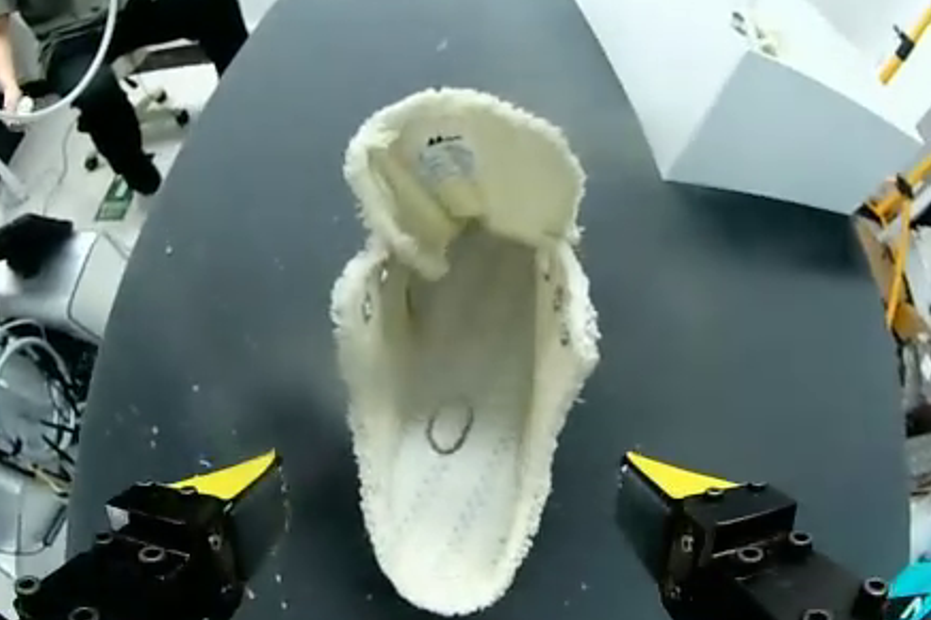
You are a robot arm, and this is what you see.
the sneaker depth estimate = 24cm
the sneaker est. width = 9cm
